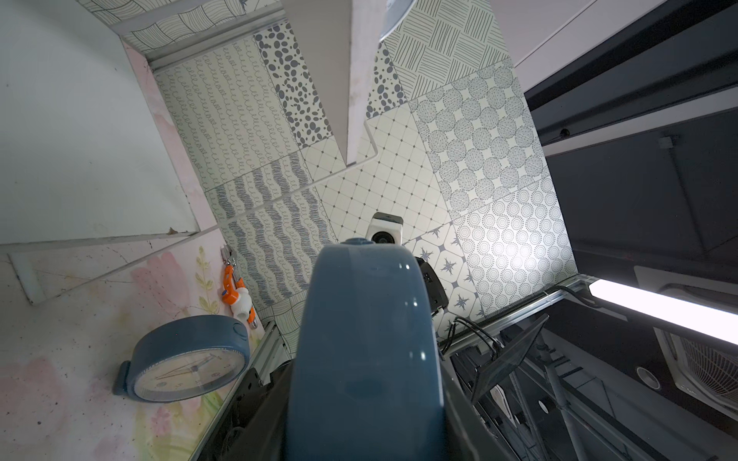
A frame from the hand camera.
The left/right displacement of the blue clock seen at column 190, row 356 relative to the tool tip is nineteen centimetres to the left.
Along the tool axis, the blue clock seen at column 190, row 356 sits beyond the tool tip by thirteen centimetres.
